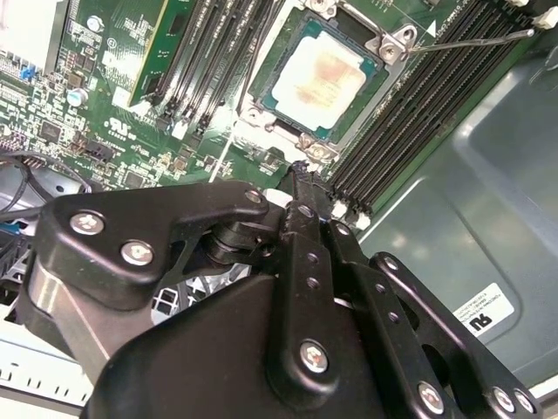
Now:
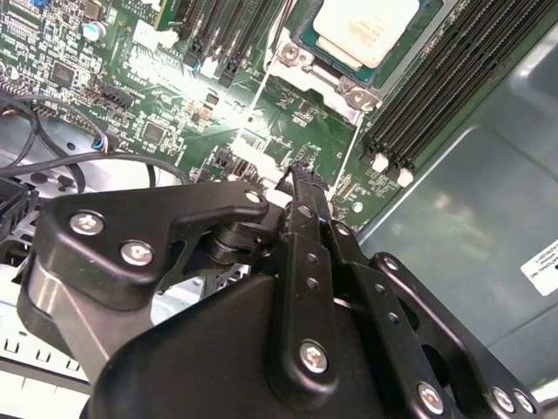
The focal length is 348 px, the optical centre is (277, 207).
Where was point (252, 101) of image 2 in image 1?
[221, 154]
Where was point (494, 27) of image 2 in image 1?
[436, 93]
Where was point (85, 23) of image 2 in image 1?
[69, 89]
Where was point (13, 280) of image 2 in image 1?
[6, 318]
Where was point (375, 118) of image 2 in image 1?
[335, 168]
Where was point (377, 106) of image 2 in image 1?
[336, 159]
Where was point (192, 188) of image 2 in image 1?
on the gripper
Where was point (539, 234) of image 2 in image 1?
[461, 290]
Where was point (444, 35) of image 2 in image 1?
[392, 99]
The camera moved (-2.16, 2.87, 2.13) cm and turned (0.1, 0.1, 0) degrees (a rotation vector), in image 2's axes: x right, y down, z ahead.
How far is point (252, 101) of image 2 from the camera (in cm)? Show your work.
Same point in image 1: (221, 154)
Lens distortion: small
With the camera's turn undone = (221, 154) rotated by (-0.1, -0.1, 0) degrees = (220, 155)
Disparity in y = 155 - 101 = 54 px
Pixels from centre = 155 - 207 = -52 px
Depth = (focal length · move down - pixels from centre · move ahead) / disparity = (348 · 2.87 - (-52) · 2.13) / 54 = (998.76 - (-110.76)) / 54 = 1109.52 / 54 = 20.5 cm
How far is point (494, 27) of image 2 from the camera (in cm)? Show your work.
Same point in image 1: (436, 93)
Lens distortion: small
With the camera's turn undone = (436, 93) rotated by (-0.1, -0.1, 0) degrees = (435, 94)
Disparity in y = 94 - 27 = 67 px
Pixels from centre = 94 - 207 = -113 px
Depth = (focal length · move down - pixels from centre · move ahead) / disparity = (348 · 2.87 - (-113) · 2.13) / 67 = (998.76 - (-240.69)) / 67 = 1239.45 / 67 = 18.5 cm
